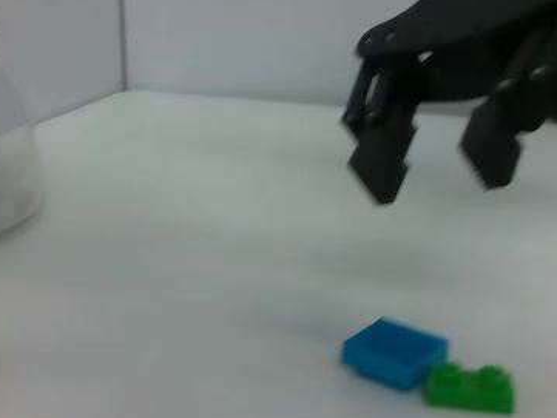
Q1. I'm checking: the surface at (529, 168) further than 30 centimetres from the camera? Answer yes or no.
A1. Yes.

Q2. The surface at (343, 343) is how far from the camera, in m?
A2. 0.382

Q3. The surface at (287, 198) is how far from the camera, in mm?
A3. 597

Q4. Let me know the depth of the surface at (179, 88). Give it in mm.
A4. 904

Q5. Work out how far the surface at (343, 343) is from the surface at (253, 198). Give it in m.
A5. 0.226

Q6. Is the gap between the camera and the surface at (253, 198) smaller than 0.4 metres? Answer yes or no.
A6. No.

